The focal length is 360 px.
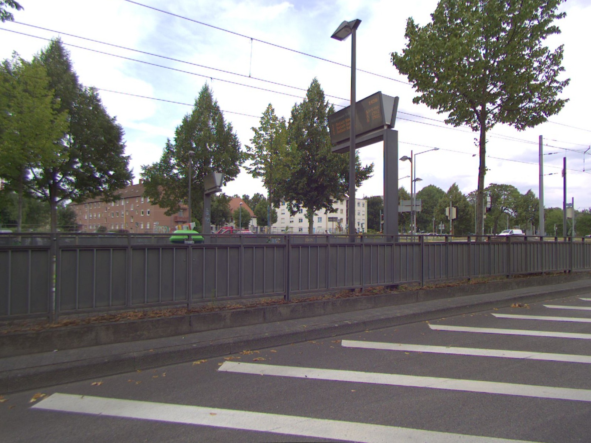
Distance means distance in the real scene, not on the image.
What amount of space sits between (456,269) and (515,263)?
214cm

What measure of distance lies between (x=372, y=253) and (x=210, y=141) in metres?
26.4

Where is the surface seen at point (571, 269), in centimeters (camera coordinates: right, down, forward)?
(756, 126, 975)

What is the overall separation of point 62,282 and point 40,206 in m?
83.1

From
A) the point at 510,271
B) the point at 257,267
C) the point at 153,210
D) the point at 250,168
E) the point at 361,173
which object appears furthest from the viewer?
the point at 153,210

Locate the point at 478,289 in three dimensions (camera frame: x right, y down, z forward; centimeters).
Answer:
(376, 134, 736)

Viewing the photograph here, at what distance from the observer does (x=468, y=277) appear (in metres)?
7.46

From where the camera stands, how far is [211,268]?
15.8ft

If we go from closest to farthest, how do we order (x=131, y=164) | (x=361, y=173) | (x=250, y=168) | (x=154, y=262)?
(x=154, y=262) < (x=250, y=168) < (x=131, y=164) < (x=361, y=173)

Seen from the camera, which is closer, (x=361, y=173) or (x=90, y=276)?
(x=90, y=276)

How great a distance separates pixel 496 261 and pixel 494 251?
258mm

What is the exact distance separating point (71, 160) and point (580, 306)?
2794 centimetres

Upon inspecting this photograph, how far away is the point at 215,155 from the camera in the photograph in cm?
2688

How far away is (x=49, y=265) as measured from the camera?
12.9 feet

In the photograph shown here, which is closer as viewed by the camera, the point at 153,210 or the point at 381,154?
the point at 381,154

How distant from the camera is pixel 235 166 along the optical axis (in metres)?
28.0

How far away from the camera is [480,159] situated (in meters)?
8.36

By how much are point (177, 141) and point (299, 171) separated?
1088 cm

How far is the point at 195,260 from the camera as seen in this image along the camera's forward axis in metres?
4.71

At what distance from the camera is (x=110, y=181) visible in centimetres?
2517

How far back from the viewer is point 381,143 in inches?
259

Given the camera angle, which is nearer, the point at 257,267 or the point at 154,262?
the point at 154,262

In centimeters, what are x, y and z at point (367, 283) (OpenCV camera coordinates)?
(122, 102, 615)
